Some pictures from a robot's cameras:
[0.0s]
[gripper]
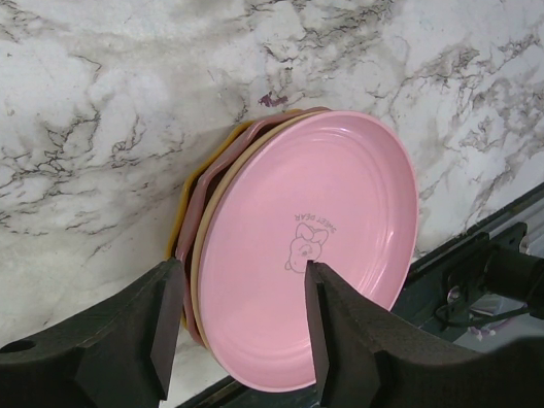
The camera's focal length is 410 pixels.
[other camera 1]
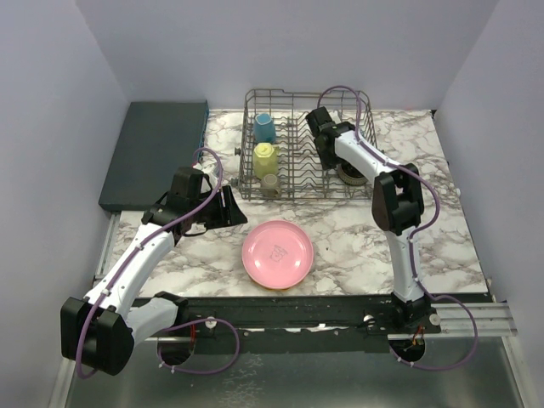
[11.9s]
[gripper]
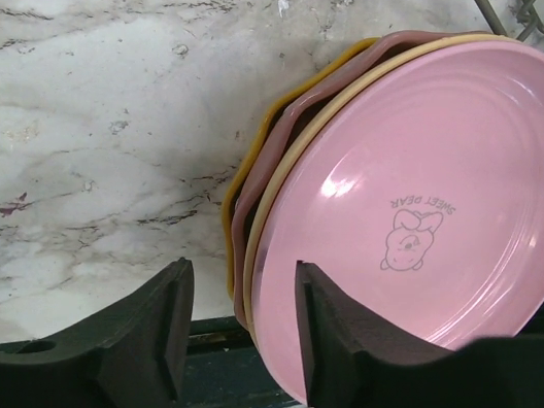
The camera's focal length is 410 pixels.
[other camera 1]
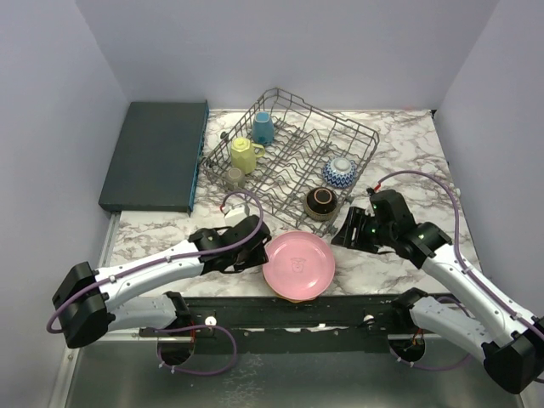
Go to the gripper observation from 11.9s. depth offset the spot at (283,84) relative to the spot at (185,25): 27mm
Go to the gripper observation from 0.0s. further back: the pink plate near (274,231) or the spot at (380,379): the pink plate near (274,231)
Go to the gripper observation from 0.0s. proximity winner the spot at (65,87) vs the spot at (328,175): the spot at (65,87)
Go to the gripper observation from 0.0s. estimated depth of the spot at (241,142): 243mm
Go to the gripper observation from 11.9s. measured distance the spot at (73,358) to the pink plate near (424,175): 183mm
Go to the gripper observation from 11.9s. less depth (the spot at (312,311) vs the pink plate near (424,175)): the spot at (312,311)
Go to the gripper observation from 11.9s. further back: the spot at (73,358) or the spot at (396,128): the spot at (396,128)
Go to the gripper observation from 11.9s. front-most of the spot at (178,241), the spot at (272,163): the spot at (272,163)
